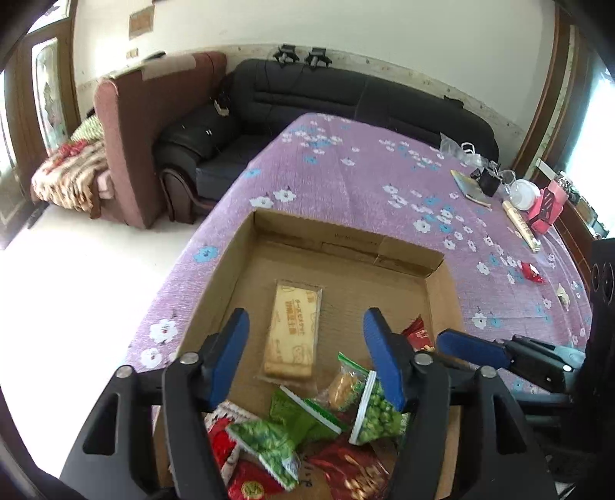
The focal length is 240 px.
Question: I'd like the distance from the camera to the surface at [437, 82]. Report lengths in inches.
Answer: Its depth is about 42.5 in.

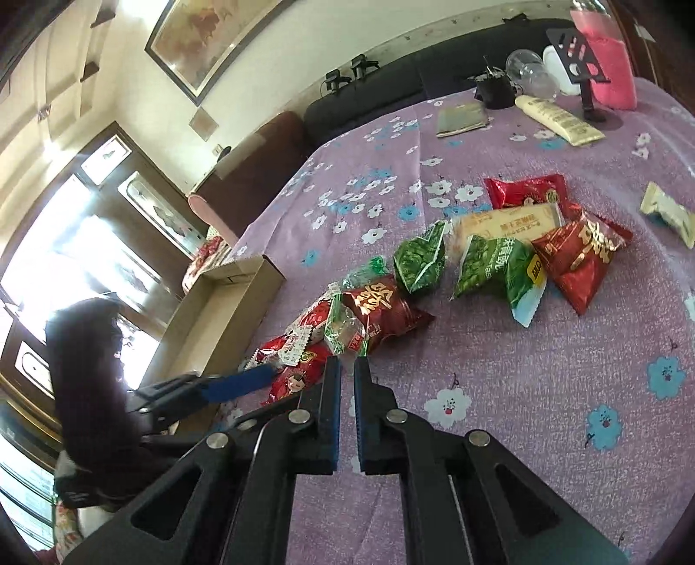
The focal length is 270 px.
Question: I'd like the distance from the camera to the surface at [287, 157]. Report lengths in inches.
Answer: Its depth is about 59.7 in.

